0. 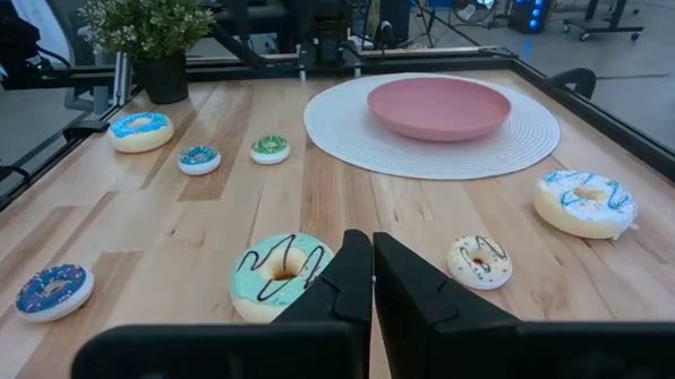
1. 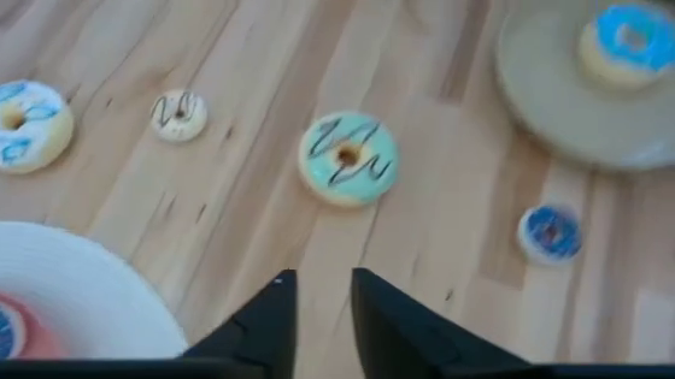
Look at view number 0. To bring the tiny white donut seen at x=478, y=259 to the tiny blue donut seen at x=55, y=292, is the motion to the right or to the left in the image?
left
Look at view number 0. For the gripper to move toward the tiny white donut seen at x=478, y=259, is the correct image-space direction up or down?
down
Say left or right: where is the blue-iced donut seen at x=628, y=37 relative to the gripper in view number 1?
right
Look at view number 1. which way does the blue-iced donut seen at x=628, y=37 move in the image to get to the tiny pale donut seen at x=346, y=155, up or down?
down
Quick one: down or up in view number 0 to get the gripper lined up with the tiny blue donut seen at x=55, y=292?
down
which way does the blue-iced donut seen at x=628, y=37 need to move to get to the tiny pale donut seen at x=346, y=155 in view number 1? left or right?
left
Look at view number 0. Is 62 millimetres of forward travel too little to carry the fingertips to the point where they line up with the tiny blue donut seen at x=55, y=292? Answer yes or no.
yes
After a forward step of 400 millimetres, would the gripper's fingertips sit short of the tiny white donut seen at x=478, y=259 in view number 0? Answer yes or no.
no
